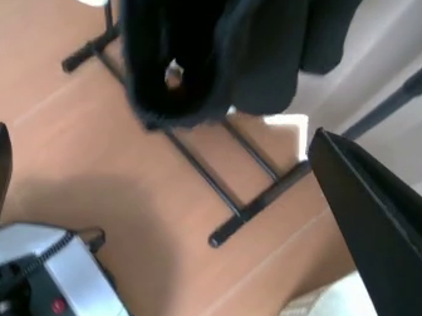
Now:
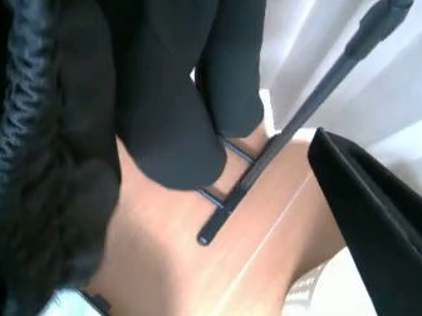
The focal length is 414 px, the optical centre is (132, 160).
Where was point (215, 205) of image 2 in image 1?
[232, 211]
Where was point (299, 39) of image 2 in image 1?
[352, 74]
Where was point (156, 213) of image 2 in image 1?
[175, 207]
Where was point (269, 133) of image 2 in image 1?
[299, 158]
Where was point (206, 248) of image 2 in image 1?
[215, 251]
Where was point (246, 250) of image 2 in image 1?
[252, 261]
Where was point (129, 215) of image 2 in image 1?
[151, 201]
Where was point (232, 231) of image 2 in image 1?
[243, 240]
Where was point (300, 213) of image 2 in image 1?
[310, 241]
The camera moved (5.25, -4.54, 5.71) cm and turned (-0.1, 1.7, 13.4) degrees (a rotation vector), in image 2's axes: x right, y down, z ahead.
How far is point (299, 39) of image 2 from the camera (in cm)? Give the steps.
Match in image 1: (352, 74)
Lens distortion: small
Without the rotation = (352, 74) rotated by (0.1, -1.7, -13.4) degrees = (311, 28)
Disparity in x = 311 − 299 = 12 px
Pixels from centre = 311 − 132 = 179 px
Depth = (focal length × move right − pixels from centre × move ahead) / disparity = (414 × 5.25 − 179 × 5.71) / 12 = (2173.5 − 1022.09) / 12 = 1151.41 / 12 = 96.0 cm
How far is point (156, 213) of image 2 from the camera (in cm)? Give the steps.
Match in image 1: (175, 207)
Lens distortion: small
Without the rotation = (175, 207) rotated by (0.1, -1.7, -13.4) degrees = (172, 196)
Disparity in y = 196 − 213 = -17 px
Pixels from centre = 196 − 160 = 36 px
Depth = (focal length × move down − pixels from centre × move ahead) / disparity = (414 × (-4.54) − 36 × 5.71) / (-17) = (-1879.56 − 205.56) / (-17) = -2085.12 / (-17) = 122.7 cm
